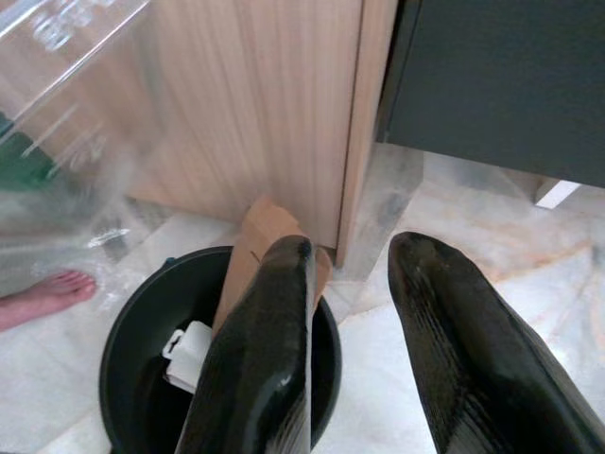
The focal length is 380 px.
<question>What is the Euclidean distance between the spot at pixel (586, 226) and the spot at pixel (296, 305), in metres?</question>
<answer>Roughly 0.93 metres</answer>
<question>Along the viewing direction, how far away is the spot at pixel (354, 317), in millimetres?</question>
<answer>Roughly 735 millimetres</answer>
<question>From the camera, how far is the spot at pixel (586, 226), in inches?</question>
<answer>Roughly 31 inches</answer>
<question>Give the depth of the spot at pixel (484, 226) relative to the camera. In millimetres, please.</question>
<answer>Roughly 797 millimetres</answer>
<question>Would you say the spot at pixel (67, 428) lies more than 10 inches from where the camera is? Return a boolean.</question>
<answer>True</answer>
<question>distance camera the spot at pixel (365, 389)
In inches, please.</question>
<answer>Roughly 27 inches</answer>
